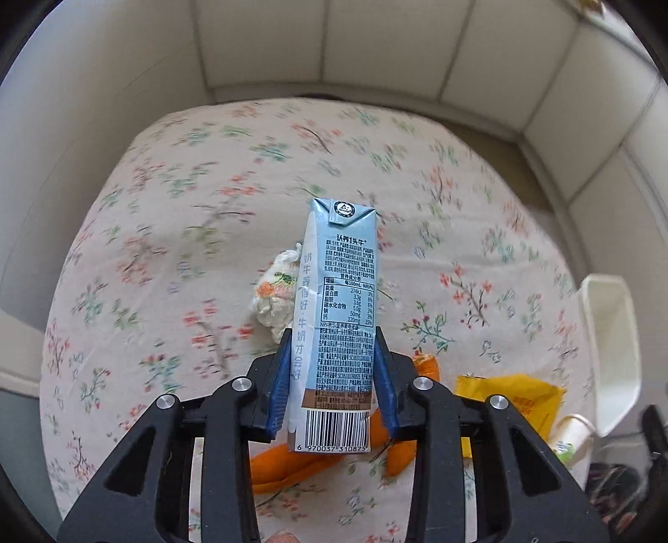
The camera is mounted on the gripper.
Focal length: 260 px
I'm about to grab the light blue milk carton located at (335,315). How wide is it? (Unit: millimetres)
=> 34 millimetres.
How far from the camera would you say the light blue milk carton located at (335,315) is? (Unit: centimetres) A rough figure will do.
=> 10 centimetres.
